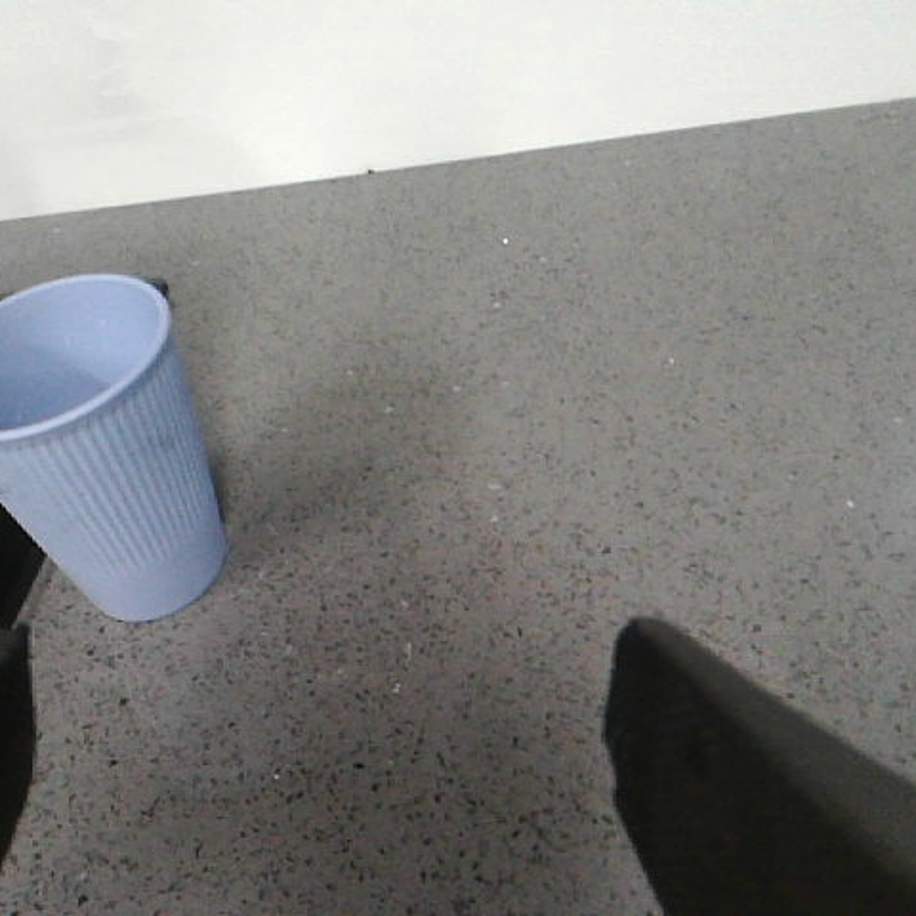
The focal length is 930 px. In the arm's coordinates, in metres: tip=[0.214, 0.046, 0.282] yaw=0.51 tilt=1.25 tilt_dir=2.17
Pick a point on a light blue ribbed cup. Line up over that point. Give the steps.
Light blue ribbed cup: pixel (58, 392)
Where the gripper would land: below the picture
Offset right in the picture: about -0.119 m
Offset up in the picture: about 0.204 m
Picture right, in the arm's axes = (cos(yaw), sin(yaw)) = (cos(0.51), sin(0.51)) = (0.873, 0.488)
Picture up, in the arm's axes = (-sin(yaw), cos(yaw)) = (-0.488, 0.873)
Move = offset right * picture right + offset up * picture up = -0.119 * (0.873, 0.488) + 0.204 * (-0.488, 0.873) = (-0.203, 0.120) m
New position = tip + move = (0.214, 0.046) + (-0.203, 0.120) = (0.011, 0.166) m
Length of the move = sqrt((-0.203)^2 + 0.120^2) = 0.236 m
Lined up before moving (within 0.02 m)? 0.236 >= 0.02, so no
